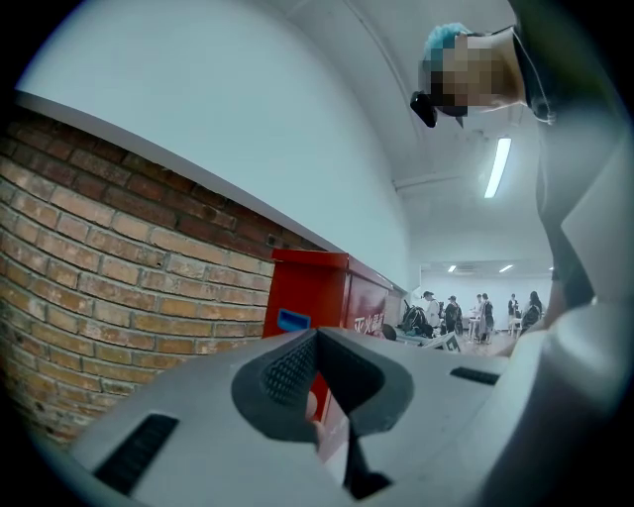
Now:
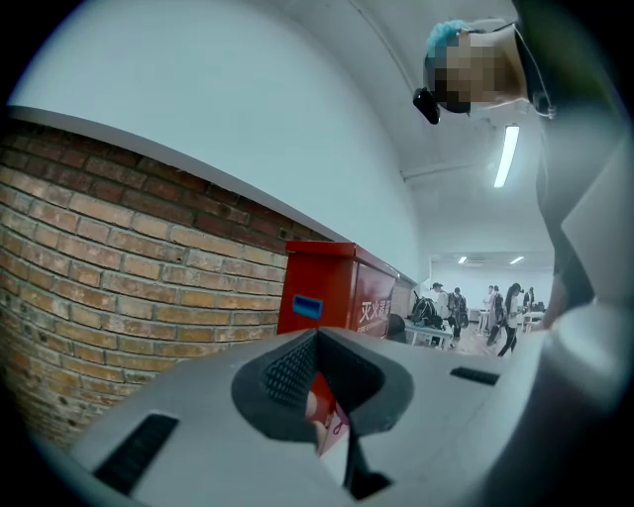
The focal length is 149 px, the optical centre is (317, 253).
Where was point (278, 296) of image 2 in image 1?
[264, 307]
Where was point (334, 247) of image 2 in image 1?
[326, 257]
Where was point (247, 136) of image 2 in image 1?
[237, 135]
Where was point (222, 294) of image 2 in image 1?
[204, 303]
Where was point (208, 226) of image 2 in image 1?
[191, 229]
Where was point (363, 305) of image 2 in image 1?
[355, 321]
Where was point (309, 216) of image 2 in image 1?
[299, 222]
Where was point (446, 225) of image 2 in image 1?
[436, 234]
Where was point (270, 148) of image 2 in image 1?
[261, 149]
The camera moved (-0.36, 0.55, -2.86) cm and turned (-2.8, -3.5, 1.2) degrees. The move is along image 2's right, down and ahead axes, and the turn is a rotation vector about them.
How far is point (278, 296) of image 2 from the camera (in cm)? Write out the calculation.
In image 1: (264, 307)
Lens distortion: small
With the camera's turn undone = (264, 307) rotated by (2.8, 3.5, -1.2) degrees = (276, 299)
Disparity in y = 299 − 296 = 3 px, too small to triangulate
Estimated depth ≈ 57.9 cm
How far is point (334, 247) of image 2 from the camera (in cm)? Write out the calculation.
In image 1: (326, 257)
Lens distortion: small
With the camera's turn undone = (326, 257) rotated by (2.8, 3.5, -1.2) degrees = (335, 249)
Disparity in y = 249 − 247 = 2 px, too small to triangulate
Estimated depth ≈ 26.0 cm
